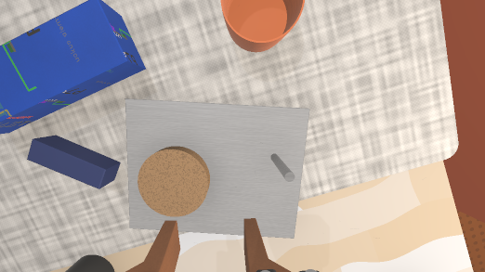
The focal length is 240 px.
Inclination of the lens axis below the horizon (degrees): 83 degrees
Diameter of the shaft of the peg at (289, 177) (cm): 0.6 cm
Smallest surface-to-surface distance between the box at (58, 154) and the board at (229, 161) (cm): 1.2 cm
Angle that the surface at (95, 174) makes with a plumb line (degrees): 90 degrees
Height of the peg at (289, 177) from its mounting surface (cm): 5.4 cm
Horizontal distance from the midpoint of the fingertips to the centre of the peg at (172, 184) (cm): 3.5 cm
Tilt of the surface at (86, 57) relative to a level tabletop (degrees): 0 degrees
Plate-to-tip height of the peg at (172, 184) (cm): 1.4 cm
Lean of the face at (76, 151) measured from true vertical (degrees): 1 degree
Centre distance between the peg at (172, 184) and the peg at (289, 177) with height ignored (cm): 8.0 cm
